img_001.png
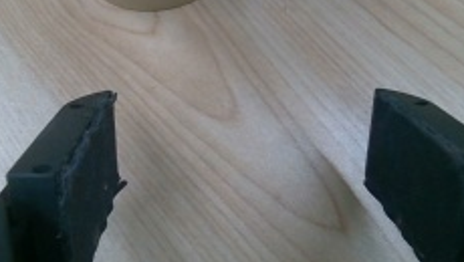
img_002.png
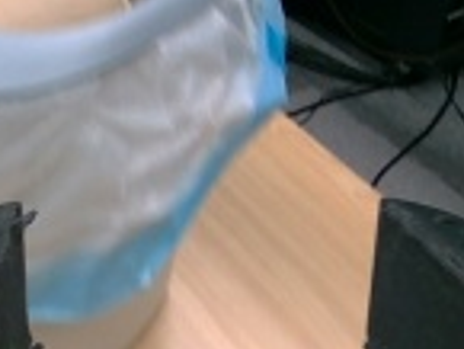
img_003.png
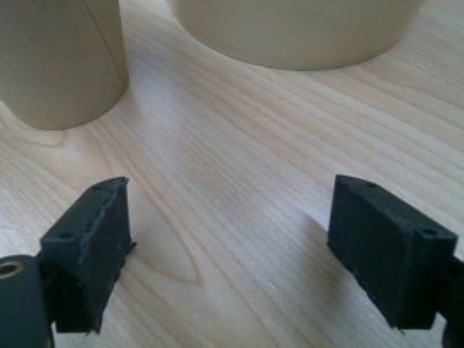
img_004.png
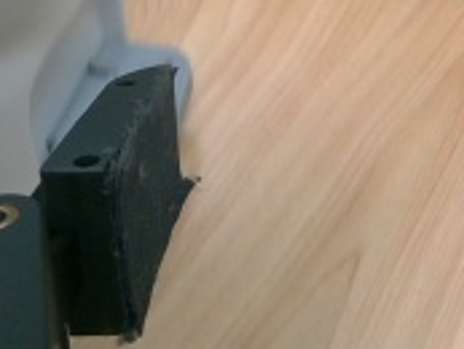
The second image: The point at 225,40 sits 0.273 m from the camera.
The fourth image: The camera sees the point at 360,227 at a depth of 0.221 m.
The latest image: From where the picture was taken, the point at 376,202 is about 0.226 m away.
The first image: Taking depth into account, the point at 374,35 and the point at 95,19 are 0.085 m apart.
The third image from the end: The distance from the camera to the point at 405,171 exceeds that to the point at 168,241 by 1.380 m.
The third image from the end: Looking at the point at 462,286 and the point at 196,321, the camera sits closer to the point at 462,286.
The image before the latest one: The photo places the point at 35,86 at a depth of 0.101 m.
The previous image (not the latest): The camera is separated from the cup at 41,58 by 0.094 m.
